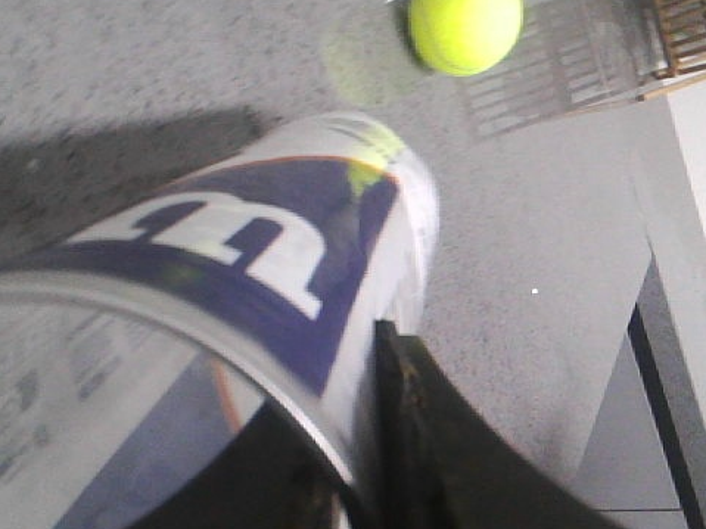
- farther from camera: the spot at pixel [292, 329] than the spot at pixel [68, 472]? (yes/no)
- No.
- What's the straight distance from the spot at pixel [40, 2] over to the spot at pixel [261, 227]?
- 5.0 in.
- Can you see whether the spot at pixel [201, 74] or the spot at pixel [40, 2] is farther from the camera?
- The spot at pixel [201, 74].
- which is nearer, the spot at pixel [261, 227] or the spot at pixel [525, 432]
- The spot at pixel [261, 227].
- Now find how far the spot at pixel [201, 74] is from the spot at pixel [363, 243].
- 5.4 in.
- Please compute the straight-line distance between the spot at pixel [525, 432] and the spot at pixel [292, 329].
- 14.5 in.
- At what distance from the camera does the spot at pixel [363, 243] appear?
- 5.5 in.
